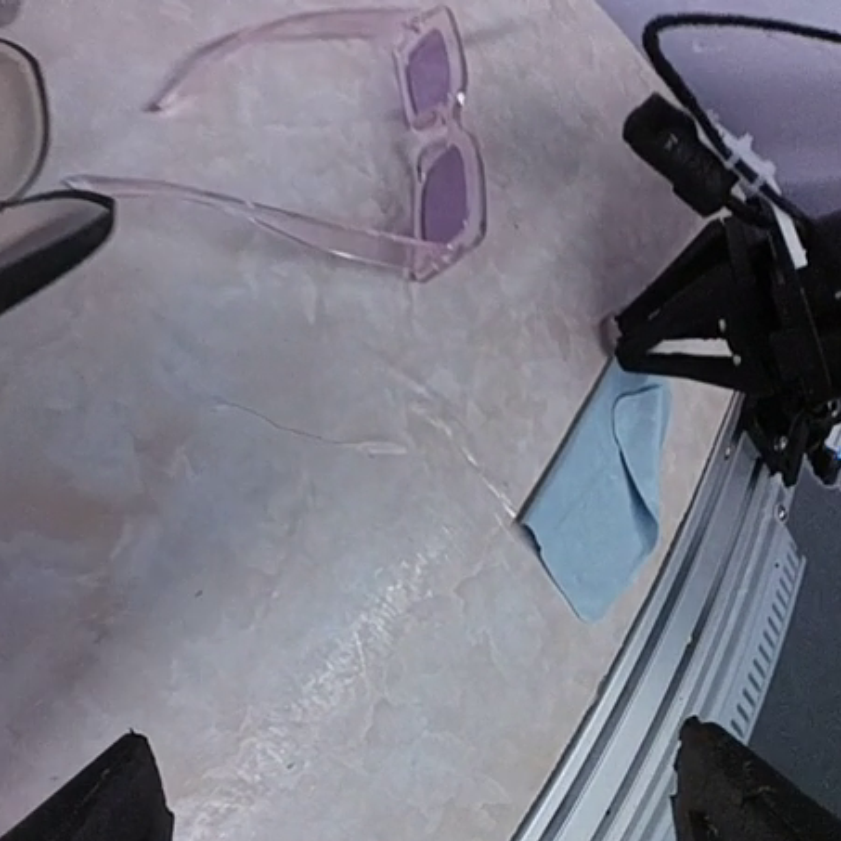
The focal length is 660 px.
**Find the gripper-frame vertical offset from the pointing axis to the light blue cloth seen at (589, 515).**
7.1 cm down

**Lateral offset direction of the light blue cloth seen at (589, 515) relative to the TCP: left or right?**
right

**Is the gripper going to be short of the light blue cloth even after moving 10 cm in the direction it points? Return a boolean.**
True

